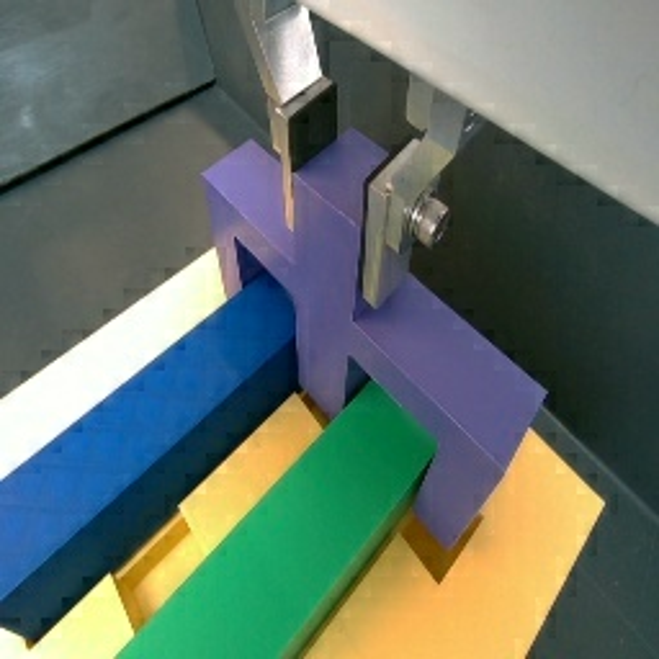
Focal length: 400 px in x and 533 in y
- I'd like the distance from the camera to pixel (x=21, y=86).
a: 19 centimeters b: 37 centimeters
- b
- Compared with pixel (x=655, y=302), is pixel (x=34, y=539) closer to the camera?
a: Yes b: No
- a
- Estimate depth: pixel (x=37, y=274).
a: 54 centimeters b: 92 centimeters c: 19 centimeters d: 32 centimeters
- d
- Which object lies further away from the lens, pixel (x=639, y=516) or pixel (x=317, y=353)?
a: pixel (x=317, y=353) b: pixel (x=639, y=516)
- b
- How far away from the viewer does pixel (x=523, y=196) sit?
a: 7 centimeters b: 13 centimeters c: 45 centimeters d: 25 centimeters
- d
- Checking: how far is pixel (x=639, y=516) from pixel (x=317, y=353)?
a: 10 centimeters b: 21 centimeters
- b
